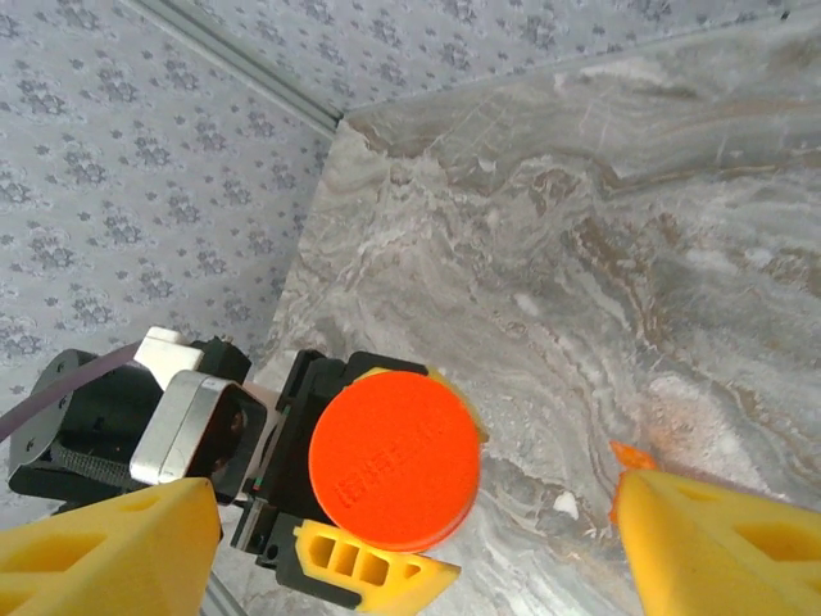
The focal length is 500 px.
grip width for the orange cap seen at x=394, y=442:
5 cm
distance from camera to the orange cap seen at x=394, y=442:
14 cm
